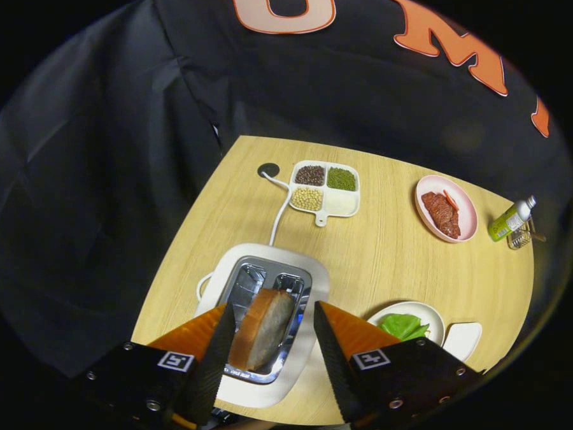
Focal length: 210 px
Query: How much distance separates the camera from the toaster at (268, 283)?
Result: Approx. 20 cm
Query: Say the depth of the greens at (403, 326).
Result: Approx. 26 cm
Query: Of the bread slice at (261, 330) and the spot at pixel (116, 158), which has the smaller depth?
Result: The bread slice at (261, 330)
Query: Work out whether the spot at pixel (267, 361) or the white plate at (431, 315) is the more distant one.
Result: The white plate at (431, 315)
